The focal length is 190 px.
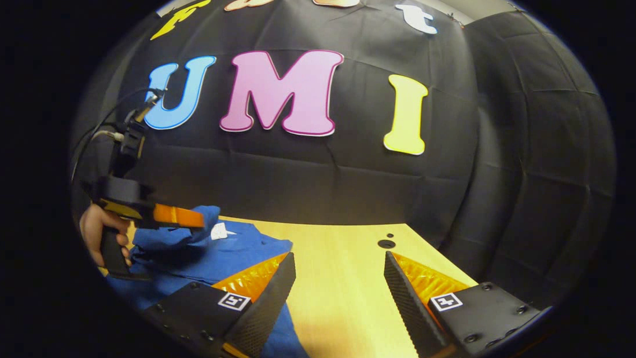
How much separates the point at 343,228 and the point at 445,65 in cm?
83.7

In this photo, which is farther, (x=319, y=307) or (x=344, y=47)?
(x=344, y=47)

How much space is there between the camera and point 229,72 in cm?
45.1

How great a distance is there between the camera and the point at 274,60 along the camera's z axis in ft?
1.478

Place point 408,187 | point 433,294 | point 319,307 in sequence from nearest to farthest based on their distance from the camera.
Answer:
point 433,294 → point 319,307 → point 408,187

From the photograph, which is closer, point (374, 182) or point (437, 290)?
point (437, 290)

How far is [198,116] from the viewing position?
0.482 m

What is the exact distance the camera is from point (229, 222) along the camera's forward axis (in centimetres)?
50.3

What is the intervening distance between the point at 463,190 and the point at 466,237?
0.810 ft

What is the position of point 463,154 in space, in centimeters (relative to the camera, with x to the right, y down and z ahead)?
(57.7, -10.8, 56.4)

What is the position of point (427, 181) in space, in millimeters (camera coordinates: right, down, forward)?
(395, 10, 584)

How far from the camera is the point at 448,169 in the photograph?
0.577 meters

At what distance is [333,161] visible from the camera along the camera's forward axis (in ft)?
1.786

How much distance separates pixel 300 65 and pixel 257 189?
0.455 m

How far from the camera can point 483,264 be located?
0.477 metres

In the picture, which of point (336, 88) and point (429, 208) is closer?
point (336, 88)

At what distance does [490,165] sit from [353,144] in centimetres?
60.0

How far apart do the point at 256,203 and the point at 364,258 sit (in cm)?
38.4

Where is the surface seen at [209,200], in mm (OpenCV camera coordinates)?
(-390, 86, 578)

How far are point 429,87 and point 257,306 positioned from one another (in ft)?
2.460

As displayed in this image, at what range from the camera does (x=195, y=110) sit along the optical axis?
47.5cm

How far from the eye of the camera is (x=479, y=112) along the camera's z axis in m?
0.522

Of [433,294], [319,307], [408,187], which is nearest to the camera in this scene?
[433,294]
